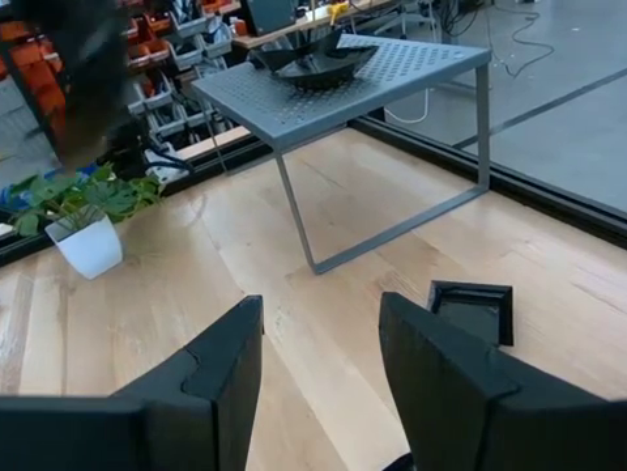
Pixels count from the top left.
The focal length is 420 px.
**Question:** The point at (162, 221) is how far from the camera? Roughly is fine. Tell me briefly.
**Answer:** The distance between the lens and the point at (162, 221) is 0.6 m.

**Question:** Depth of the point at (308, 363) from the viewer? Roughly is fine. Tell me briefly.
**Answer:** The depth of the point at (308, 363) is 0.3 m.

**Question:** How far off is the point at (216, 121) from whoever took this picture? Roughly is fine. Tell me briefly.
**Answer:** The camera is separated from the point at (216, 121) by 2.2 m.

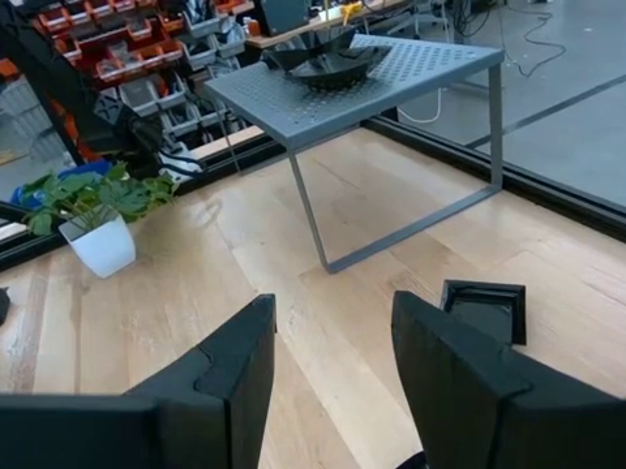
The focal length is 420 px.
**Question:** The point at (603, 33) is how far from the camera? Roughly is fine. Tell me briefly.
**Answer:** The distance between the lens and the point at (603, 33) is 3.3 m.

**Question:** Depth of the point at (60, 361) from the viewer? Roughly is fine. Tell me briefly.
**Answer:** The depth of the point at (60, 361) is 0.4 m.

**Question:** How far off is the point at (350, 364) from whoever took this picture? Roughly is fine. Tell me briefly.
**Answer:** The camera is separated from the point at (350, 364) by 0.3 m.

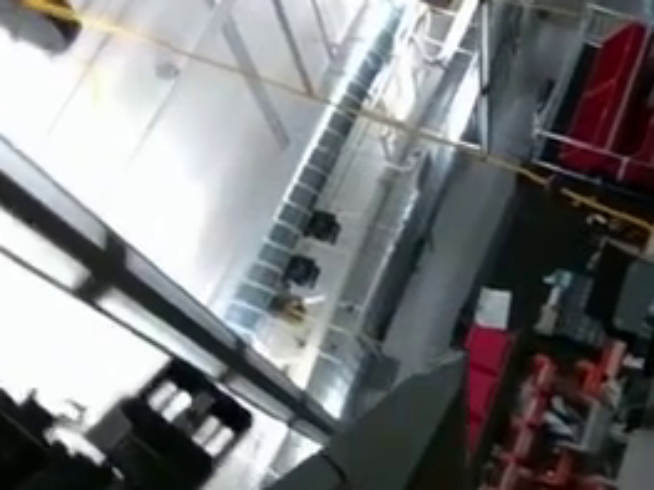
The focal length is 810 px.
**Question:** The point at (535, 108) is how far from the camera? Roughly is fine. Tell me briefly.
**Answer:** The distance between the lens and the point at (535, 108) is 4.7 m.

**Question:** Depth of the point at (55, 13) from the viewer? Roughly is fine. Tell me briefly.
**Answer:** The depth of the point at (55, 13) is 2.7 m.

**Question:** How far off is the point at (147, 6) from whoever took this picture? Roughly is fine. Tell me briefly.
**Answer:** The camera is separated from the point at (147, 6) by 3.2 m.

